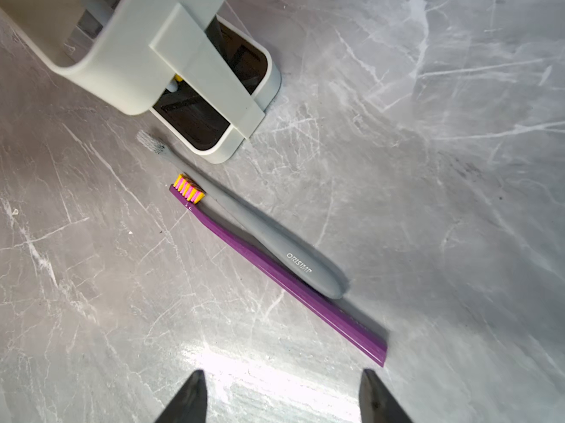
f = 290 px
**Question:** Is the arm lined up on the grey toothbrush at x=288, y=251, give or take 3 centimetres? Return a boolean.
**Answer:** true

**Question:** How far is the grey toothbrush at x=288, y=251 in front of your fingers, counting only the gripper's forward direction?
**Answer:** 10.0 centimetres

